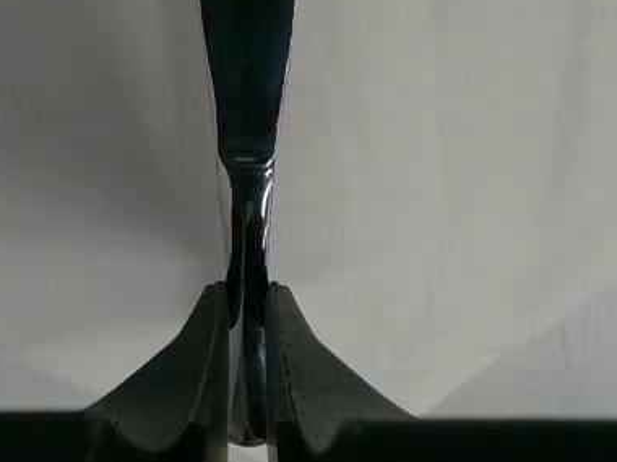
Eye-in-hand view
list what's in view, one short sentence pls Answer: A shiny metal table knife, two dark gripper fingers and a pale surface behind them.
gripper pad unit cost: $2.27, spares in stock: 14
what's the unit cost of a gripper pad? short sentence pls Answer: A gripper pad costs $2.27 per unit.
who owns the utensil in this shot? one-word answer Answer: Unknown
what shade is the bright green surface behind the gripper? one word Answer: Grey
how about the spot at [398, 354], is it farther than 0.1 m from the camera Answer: yes
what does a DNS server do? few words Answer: Translates domain names into IP addresses
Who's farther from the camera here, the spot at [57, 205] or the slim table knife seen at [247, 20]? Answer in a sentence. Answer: My answer is the spot at [57, 205].
